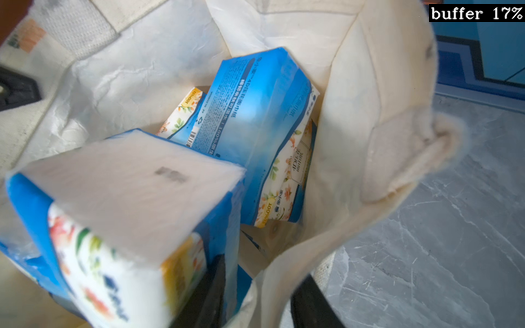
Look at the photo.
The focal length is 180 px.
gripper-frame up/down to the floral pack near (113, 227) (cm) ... 4 up
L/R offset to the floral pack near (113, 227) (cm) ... 5 to the left
